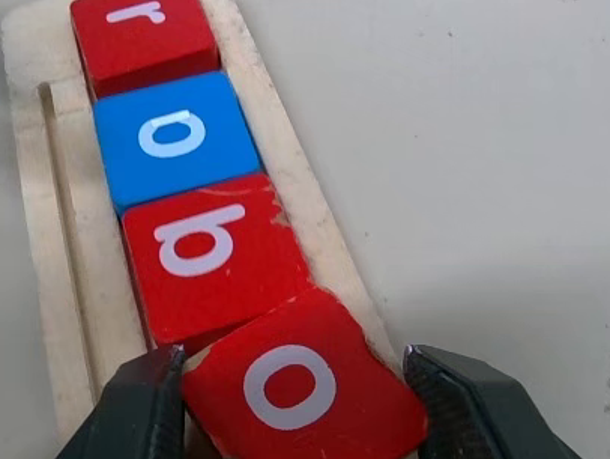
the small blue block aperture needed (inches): 1.2
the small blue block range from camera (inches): 4.9
